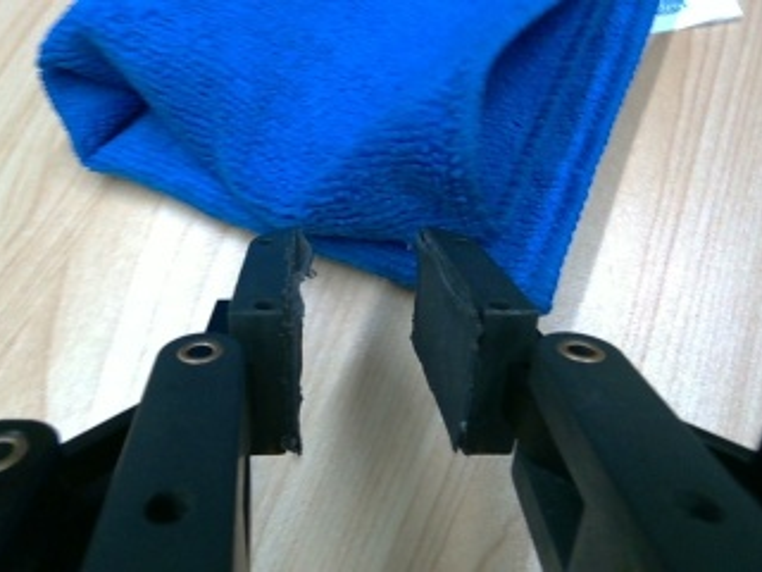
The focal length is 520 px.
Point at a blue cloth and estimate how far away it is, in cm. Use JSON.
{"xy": [444, 101], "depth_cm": 9.9}
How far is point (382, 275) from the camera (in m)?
0.130
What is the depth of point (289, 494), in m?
0.117
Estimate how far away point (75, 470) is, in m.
0.065
